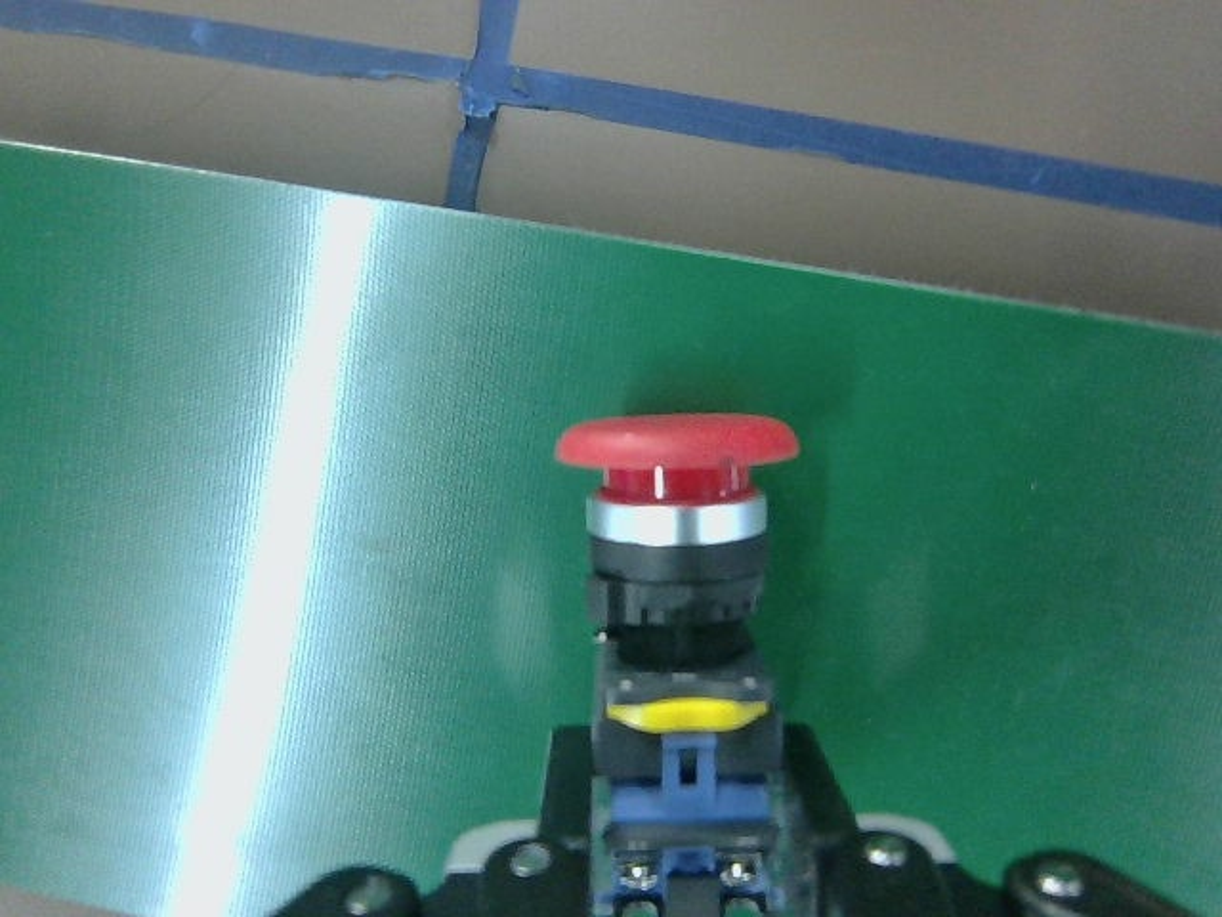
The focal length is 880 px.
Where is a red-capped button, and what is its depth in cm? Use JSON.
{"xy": [655, 457], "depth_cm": 14.4}
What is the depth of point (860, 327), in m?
0.16
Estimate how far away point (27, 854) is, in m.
0.18
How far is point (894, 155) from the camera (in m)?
0.22
